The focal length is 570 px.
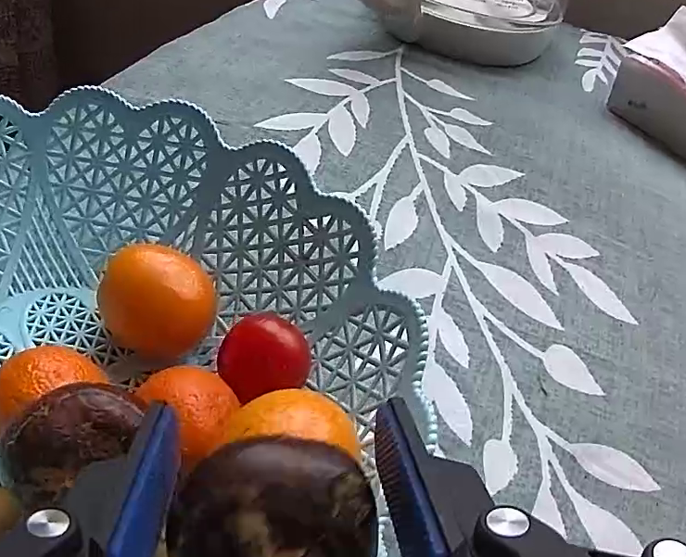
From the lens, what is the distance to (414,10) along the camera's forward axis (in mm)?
380

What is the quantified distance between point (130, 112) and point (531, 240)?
190mm

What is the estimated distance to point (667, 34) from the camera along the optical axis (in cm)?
38.3

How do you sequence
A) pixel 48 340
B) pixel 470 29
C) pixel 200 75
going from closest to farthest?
pixel 48 340 → pixel 200 75 → pixel 470 29

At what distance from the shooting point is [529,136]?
324mm

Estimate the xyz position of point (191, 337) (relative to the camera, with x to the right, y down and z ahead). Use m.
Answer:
(-0.049, 0.020, 0.181)

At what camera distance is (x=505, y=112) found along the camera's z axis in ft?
1.113

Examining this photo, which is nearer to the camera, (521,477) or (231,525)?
(231,525)

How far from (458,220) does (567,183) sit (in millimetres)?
81

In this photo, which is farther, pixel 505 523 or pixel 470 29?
pixel 470 29

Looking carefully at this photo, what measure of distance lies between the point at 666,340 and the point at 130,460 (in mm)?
234

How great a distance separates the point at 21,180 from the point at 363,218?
5.32 inches

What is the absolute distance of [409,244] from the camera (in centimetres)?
25.2

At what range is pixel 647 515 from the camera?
0.582 ft

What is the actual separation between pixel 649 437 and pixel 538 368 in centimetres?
5.7

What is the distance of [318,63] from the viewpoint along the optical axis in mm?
347

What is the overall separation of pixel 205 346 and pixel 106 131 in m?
0.095

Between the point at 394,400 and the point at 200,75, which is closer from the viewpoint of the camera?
the point at 394,400

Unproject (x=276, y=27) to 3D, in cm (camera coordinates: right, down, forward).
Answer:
(-4.3, -17.7, 37.3)

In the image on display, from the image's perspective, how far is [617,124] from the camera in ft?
1.185

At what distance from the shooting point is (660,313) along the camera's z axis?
0.802 ft

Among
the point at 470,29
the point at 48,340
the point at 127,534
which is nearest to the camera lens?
the point at 127,534

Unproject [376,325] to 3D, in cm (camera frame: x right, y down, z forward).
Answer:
(1.1, 1.5, 17.7)
